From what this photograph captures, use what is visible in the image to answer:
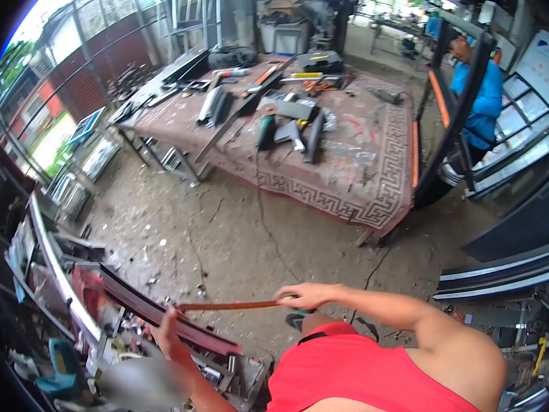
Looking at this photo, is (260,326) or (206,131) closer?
(206,131)

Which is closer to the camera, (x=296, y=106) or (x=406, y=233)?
(x=296, y=106)

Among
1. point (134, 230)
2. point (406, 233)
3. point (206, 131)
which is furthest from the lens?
point (134, 230)

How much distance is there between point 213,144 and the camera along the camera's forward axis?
1013mm

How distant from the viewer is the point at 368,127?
1004mm

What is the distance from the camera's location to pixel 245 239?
1.56 meters

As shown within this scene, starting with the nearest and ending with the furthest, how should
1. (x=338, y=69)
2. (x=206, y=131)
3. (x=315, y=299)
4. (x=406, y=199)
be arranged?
1. (x=315, y=299)
2. (x=406, y=199)
3. (x=206, y=131)
4. (x=338, y=69)

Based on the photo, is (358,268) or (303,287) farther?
(358,268)

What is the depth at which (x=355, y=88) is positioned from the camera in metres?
1.18

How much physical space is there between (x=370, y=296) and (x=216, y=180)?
165.5 centimetres

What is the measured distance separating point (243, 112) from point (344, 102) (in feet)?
1.99

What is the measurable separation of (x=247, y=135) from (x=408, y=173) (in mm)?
824

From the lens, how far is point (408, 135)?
97.0 cm

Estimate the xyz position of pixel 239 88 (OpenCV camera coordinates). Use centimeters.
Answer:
(-25.1, -80.4, 127.5)

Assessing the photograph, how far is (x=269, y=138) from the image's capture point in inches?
37.75

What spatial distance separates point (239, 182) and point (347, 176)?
1.13 m

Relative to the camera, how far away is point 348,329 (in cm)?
50.9

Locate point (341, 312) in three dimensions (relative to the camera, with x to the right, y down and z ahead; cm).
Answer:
(44.8, 73.0, 125.4)

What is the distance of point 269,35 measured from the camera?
231.9cm

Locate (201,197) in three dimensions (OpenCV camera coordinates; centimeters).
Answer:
(-62.5, -7.1, 172.8)

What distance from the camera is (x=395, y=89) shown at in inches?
46.34

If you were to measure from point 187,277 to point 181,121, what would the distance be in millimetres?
1099

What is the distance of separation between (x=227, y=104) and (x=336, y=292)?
1.20m
